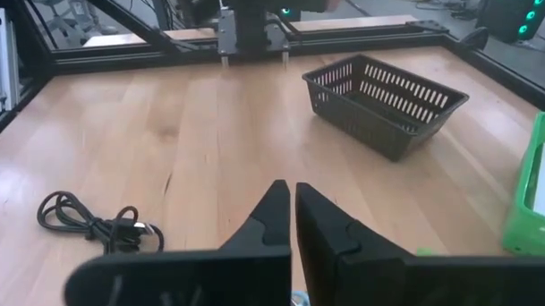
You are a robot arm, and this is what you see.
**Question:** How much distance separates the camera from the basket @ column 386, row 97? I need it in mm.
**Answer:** 392 mm

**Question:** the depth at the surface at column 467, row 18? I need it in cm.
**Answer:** 330.5 cm

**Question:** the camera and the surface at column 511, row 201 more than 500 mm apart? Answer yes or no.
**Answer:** no

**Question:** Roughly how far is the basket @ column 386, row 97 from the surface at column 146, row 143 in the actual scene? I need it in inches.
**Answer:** 12.4 in

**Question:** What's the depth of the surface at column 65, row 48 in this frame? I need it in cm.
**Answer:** 50.4 cm

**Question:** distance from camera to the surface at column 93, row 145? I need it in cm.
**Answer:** 35.0 cm

